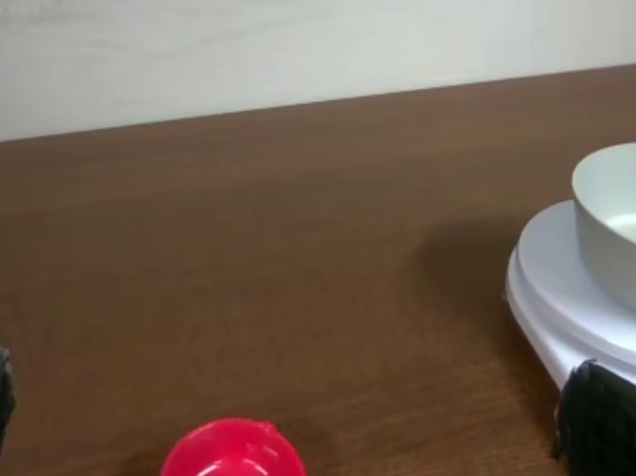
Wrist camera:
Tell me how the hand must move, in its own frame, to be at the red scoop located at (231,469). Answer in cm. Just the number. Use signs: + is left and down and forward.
(2.7, 14.9, 10.1)
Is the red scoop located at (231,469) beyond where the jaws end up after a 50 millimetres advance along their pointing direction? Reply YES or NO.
YES
